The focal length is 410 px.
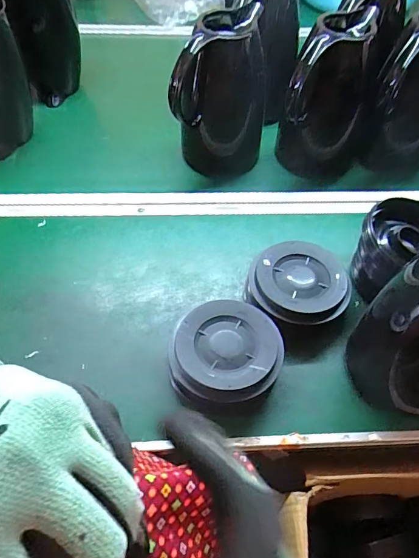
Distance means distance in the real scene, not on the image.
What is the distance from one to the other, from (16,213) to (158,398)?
36.1 centimetres

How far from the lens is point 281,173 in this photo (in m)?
0.686

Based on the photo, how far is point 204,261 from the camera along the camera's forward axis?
56.4 centimetres

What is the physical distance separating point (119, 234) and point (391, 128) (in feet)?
1.490

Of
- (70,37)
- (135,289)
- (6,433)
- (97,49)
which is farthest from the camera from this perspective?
(97,49)

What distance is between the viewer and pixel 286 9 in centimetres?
68.1

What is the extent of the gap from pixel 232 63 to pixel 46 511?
63.7cm

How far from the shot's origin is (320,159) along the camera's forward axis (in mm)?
689

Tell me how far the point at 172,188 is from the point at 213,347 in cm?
29.7

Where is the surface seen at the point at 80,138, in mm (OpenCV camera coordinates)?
(-221, -240, 725)

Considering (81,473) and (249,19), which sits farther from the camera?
(249,19)

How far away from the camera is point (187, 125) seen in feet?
1.997

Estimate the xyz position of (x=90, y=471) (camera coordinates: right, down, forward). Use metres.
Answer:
(-0.046, 0.074, 0.155)

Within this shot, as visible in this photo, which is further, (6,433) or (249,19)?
(249,19)

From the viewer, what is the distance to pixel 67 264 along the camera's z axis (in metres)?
0.564

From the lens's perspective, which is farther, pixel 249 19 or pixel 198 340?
pixel 249 19

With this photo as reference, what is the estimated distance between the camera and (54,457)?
0.479 feet

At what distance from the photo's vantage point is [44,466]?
0.141 m

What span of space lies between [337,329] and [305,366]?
0.065 meters

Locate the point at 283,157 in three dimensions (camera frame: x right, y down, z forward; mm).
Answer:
(120, -197, 678)

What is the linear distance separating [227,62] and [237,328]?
0.410m

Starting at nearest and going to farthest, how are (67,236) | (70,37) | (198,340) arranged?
(198,340) < (67,236) < (70,37)

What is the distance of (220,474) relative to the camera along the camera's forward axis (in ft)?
0.605
